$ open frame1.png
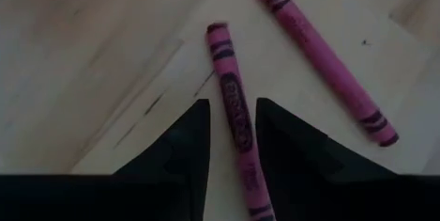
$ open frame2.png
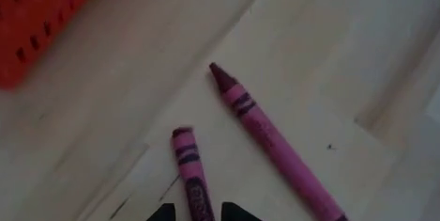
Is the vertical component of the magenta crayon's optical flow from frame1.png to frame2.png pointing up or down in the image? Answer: Down
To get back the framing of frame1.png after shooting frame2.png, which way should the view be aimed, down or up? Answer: Down
